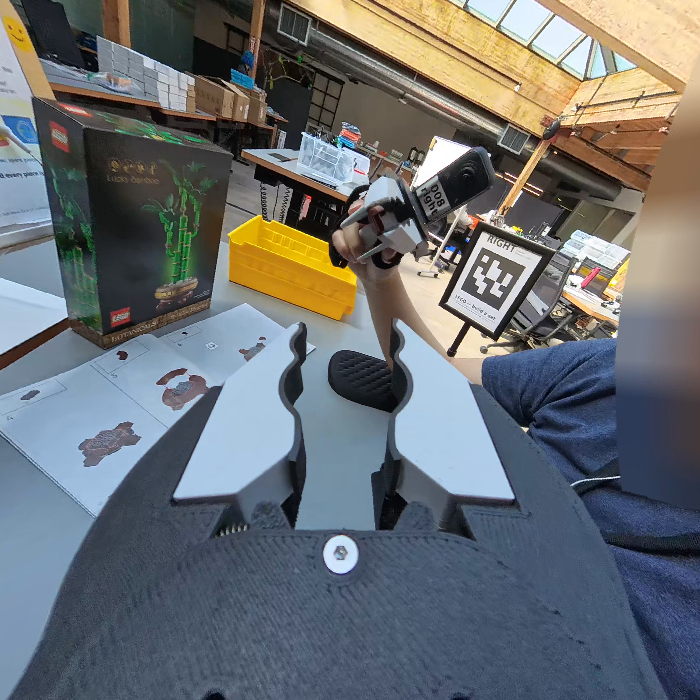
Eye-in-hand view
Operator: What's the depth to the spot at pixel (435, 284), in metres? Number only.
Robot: 3.950
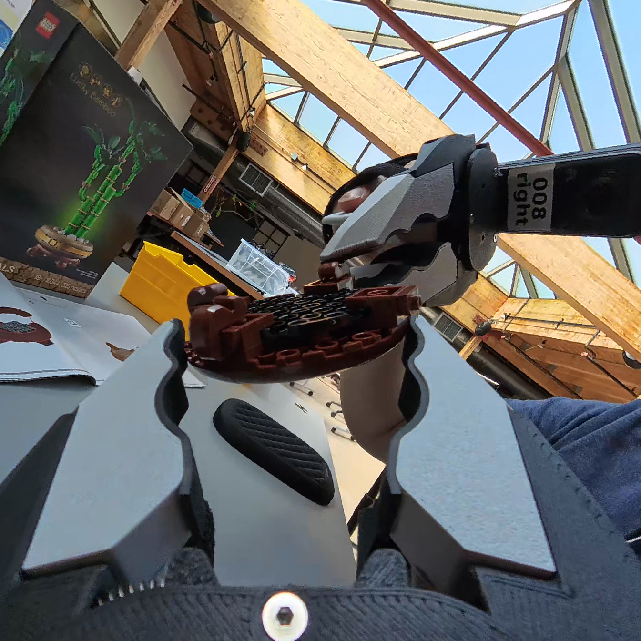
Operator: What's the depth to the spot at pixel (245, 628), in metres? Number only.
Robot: 0.046
